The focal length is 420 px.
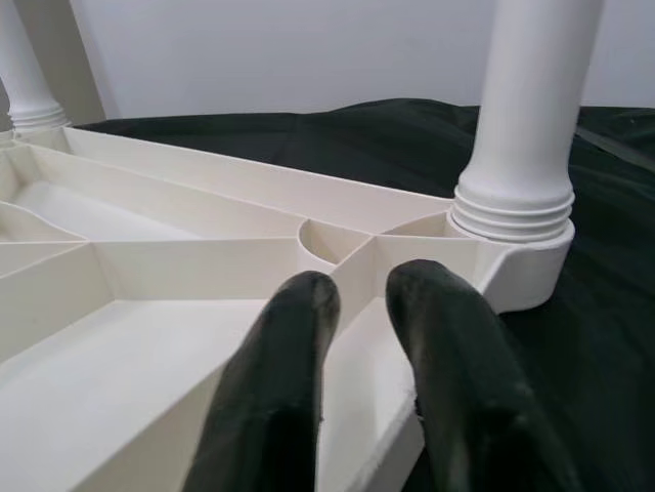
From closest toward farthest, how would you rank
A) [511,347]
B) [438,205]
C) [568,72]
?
[511,347] → [568,72] → [438,205]

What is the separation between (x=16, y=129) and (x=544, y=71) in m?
0.518

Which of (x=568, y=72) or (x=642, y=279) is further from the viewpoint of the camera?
(x=642, y=279)

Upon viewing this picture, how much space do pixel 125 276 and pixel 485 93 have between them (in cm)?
19.1

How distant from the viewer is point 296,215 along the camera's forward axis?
0.220 meters

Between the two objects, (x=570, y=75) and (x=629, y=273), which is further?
(x=629, y=273)

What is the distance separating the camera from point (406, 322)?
0.088 meters

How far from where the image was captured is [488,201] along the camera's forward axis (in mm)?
178

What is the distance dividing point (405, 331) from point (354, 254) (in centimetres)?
8.9

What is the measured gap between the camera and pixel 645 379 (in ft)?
0.519

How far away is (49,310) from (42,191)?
0.221 metres

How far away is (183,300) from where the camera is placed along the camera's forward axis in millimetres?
207

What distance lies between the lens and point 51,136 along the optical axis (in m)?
0.450

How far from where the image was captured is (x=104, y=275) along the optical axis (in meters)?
0.208

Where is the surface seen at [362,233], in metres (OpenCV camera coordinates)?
(0.018, -0.004, 0.203)

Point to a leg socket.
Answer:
(529, 274)

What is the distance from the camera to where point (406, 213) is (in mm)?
217

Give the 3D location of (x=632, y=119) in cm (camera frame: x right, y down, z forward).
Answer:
(31.6, -12.6, 42.3)
